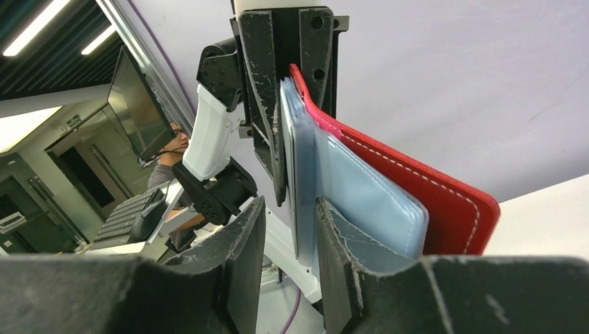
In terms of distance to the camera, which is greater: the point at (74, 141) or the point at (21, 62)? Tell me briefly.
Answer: The point at (74, 141) is the farther one.
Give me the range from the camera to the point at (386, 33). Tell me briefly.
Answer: It's 2.0 ft away.
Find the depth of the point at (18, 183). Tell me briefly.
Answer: Around 14.7 ft.
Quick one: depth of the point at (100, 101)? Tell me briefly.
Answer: The camera is 14.9 ft from the point at (100, 101).
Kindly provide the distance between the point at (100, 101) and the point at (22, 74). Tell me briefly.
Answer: ~4.2 ft
